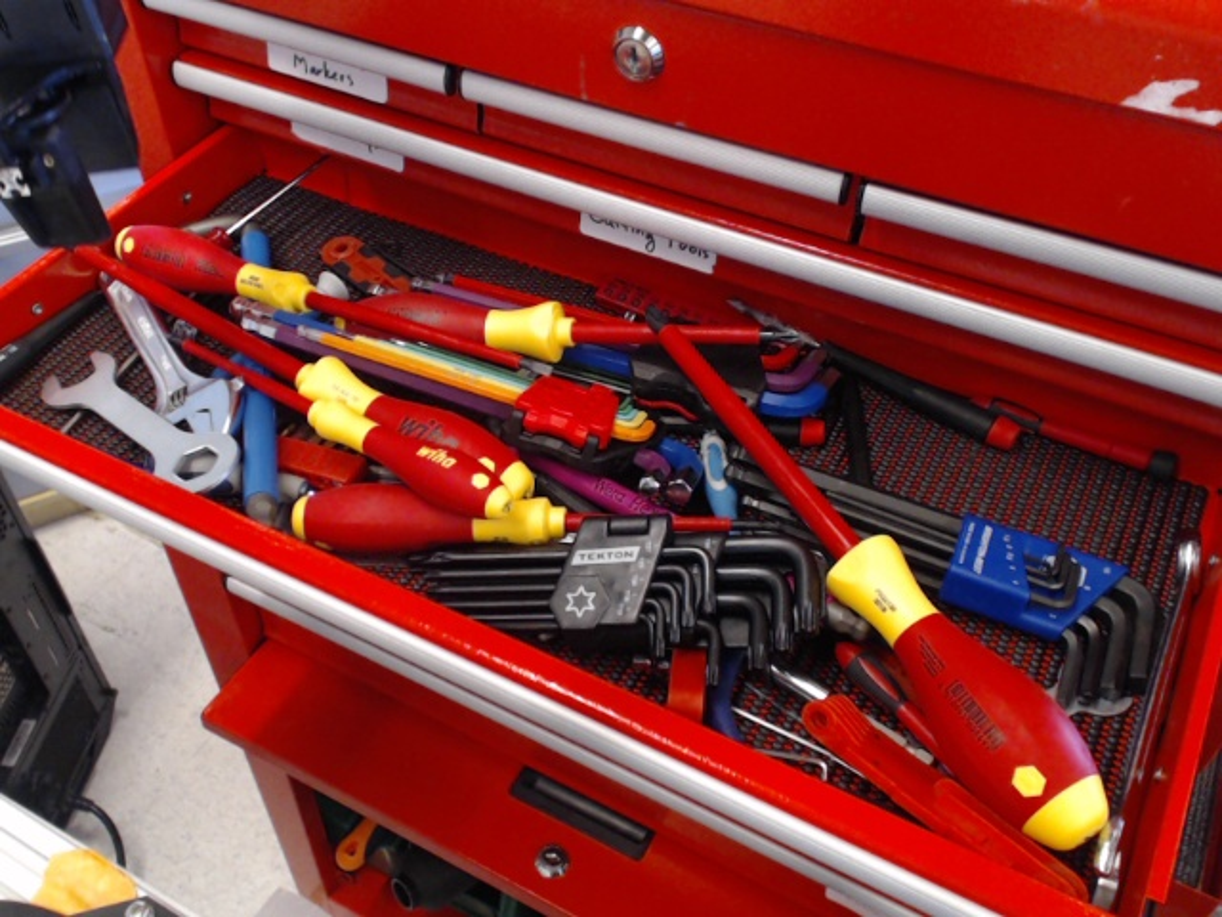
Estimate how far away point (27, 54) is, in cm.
38.9
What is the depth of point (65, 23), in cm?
38.4
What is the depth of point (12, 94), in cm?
37.4
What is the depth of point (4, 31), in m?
0.38
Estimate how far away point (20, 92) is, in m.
0.38
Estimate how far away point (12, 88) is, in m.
0.38
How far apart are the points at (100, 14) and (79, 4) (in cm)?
0.7
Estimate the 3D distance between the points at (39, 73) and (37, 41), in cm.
1.3
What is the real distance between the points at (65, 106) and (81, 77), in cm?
2.6
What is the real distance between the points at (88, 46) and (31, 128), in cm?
3.4
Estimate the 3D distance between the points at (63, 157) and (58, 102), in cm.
3.7
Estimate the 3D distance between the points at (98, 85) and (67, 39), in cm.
5.6
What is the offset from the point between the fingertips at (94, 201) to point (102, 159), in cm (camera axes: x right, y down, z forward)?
-0.5, -2.1, 1.7
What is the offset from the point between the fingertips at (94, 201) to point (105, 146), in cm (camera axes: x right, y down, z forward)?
-0.2, -2.5, 1.4
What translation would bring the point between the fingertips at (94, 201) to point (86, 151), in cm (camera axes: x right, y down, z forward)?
-0.9, -2.3, 1.4
